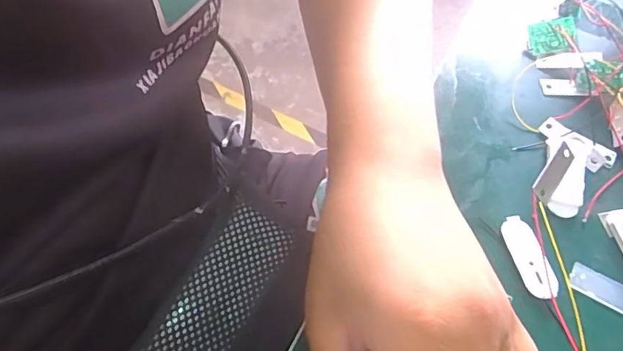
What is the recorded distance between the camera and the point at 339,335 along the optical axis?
21.0 centimetres

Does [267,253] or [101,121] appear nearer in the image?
[101,121]

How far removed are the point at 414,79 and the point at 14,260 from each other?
218 millimetres

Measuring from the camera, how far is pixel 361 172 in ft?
0.758

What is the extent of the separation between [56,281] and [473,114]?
27.2 centimetres

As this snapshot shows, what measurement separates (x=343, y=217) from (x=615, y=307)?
0.559ft

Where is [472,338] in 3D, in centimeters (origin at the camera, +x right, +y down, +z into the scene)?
(6.0, 6.0, 18.4)

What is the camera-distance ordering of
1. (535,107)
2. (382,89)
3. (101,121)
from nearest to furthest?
(101,121) → (382,89) → (535,107)

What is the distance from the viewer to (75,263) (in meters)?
0.249

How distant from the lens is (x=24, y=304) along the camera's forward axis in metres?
0.238

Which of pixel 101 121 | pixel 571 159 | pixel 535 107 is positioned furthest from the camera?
pixel 535 107

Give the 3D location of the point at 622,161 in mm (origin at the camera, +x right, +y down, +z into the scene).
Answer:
(210, -10, 326)

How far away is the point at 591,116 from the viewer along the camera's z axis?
0.348 m

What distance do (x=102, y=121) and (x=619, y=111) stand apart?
1.069 feet

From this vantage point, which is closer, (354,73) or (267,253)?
(354,73)

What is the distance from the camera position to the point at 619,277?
0.280 meters

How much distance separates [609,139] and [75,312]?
1.143 feet

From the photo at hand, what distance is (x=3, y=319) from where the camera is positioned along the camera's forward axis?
23.3 centimetres

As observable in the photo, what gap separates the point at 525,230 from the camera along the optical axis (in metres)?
0.291

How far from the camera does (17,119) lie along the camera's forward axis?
192mm

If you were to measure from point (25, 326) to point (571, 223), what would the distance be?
0.995ft

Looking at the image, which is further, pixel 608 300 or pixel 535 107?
pixel 535 107

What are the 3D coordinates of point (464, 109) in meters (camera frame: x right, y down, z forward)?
(0.110, -0.047, 0.352)
